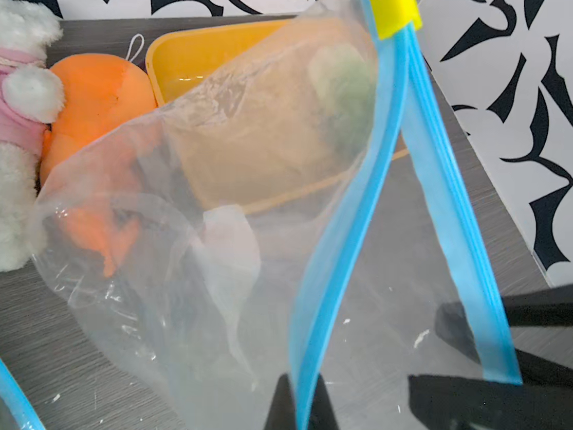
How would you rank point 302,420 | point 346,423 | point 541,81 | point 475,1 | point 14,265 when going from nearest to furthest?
point 302,420
point 14,265
point 346,423
point 541,81
point 475,1

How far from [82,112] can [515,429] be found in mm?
396

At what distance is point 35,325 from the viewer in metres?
0.355

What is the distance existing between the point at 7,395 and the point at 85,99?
0.253 m

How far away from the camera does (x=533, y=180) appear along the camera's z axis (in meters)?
0.623

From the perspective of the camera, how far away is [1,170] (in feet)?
0.998

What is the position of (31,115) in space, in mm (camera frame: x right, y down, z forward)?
(-239, -88, 325)

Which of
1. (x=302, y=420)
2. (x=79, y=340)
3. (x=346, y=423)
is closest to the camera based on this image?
(x=302, y=420)

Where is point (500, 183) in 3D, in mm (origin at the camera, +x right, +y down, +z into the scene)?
(430, -61, 680)

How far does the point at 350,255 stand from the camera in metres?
0.082

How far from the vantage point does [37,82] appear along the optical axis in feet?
1.024

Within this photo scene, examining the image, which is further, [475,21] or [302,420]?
[475,21]

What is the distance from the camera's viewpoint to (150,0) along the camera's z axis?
1.672 ft

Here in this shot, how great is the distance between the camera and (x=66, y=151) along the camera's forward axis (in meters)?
0.349

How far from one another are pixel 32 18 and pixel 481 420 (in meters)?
0.499

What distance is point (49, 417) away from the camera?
1.104ft

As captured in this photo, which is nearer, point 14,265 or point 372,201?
point 372,201

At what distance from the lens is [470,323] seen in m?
0.126

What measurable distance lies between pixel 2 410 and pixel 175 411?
144 mm

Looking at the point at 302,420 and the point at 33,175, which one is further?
the point at 33,175

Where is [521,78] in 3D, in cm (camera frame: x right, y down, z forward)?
(41.7, -22.5, 58.9)

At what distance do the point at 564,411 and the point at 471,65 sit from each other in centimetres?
72.1
